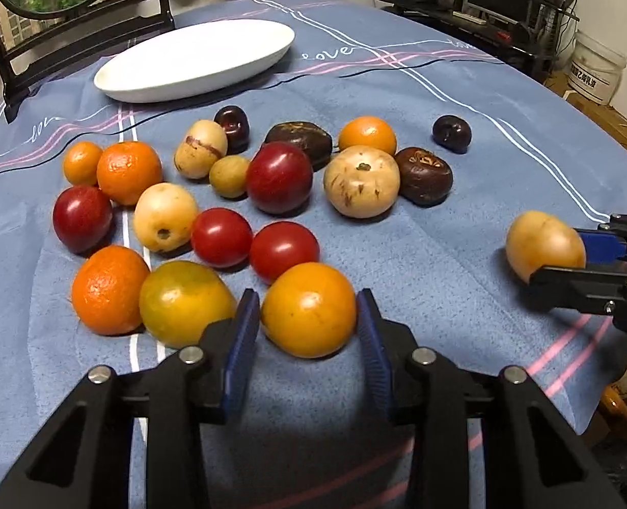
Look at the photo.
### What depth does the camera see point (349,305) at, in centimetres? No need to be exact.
12 centimetres, roughly.

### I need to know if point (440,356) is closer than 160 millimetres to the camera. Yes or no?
yes

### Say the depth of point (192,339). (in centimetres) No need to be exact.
It's 12 centimetres away.

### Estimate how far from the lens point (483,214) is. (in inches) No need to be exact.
7 inches, roughly.

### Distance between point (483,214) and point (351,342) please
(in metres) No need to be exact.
It comes to 0.12 metres.

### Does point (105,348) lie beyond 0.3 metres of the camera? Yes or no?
no

